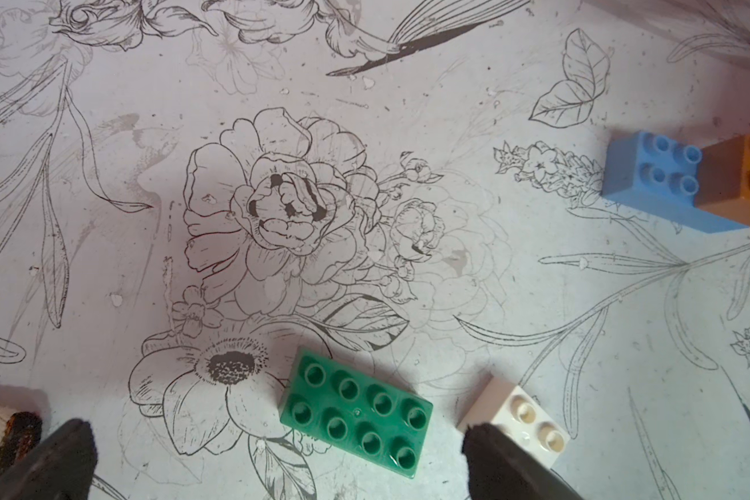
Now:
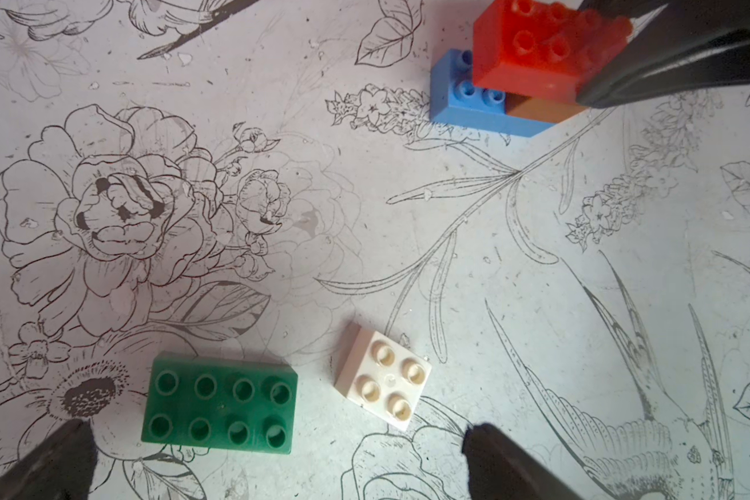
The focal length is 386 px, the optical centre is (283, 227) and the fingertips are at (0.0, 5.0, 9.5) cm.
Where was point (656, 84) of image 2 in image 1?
out of view
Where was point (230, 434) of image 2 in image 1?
[363, 442]
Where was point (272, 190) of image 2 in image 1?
[428, 221]
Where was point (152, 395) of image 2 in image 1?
[298, 382]
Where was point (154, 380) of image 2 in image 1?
[303, 369]
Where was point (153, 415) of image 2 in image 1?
[296, 401]
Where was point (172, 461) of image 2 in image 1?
[292, 450]
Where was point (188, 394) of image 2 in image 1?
[331, 391]
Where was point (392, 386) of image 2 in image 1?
[526, 445]
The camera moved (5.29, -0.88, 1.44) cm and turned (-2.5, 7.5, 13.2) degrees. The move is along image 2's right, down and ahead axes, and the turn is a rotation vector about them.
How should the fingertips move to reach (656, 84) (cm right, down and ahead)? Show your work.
In image 1: out of view, so can't triangulate
Estimated depth ≈ 15.8 cm
Right of the camera ≈ 15.4 cm
Down from the camera ≈ -5.5 cm
Offset = (right, down, depth) - fingertips = (15.4, -5.5, 15.8) - (0.0, 5.0, 9.5) = (15.4, -10.5, 6.3) cm
Would closing now pinch that exact spot? no
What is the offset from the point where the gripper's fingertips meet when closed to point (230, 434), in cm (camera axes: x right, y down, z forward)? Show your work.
In image 1: (363, 442)
Lens distortion: small
With the camera's turn undone = (363, 442) rotated by (2.5, -7.5, -13.2) degrees = (353, 398)
Shift in x = 353 - 230 = 123 px
Pixels from centre = 353 - 283 = 70 px
Depth = (focal length * move right - pixels from centre * move ahead) / shift = (386 * 5.29 - 70 * 1.44) / 123 = (2041.94 - 100.8) / 123 = 1941.14 / 123 = 15.8 cm
Right of the camera ≈ -2.1 cm
Down from the camera ≈ 8.0 cm
Offset = (right, down, depth) - fingertips = (-2.1, 8.0, 15.8) - (0.0, 5.0, 9.5) = (-2.1, 3.0, 6.3) cm
Would closing now pinch that exact spot? no
